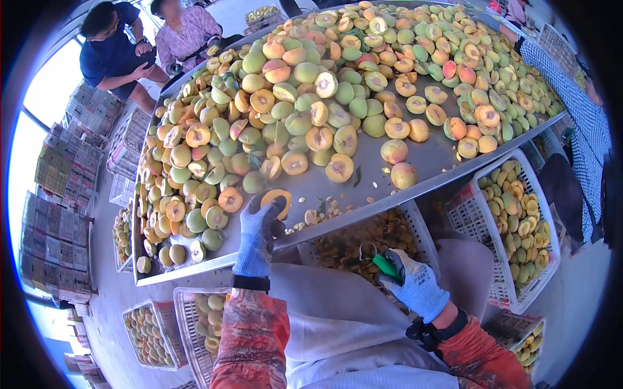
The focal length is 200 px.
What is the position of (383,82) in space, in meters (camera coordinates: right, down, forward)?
(0.188, -0.318, 0.449)

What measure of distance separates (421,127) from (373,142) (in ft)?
0.42

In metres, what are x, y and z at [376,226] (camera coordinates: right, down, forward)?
(0.196, 0.084, 0.604)

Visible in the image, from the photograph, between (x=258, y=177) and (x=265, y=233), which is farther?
(x=258, y=177)

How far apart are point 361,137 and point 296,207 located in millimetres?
235

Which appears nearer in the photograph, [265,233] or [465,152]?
[265,233]

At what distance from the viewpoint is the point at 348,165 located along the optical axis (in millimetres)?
420

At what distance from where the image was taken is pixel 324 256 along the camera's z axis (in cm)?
66.8

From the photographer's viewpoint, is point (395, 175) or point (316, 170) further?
point (316, 170)

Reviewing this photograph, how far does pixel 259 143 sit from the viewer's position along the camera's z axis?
46.5cm

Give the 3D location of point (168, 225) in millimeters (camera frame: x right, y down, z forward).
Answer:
(-462, 82, 506)

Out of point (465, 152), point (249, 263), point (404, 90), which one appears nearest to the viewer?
point (249, 263)

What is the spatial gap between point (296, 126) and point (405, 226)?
461mm

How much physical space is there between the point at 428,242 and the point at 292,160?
422 mm

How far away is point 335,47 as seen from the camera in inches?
17.93

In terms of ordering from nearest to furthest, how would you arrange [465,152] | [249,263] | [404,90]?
1. [249,263]
2. [465,152]
3. [404,90]

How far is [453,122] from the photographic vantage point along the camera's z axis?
1.236 ft

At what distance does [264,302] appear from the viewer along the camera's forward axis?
0.28 m

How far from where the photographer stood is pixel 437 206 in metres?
0.75

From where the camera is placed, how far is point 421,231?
0.50 meters

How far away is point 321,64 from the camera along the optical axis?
0.45 meters

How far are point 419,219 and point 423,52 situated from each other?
0.54 meters

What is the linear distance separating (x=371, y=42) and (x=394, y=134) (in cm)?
35.7
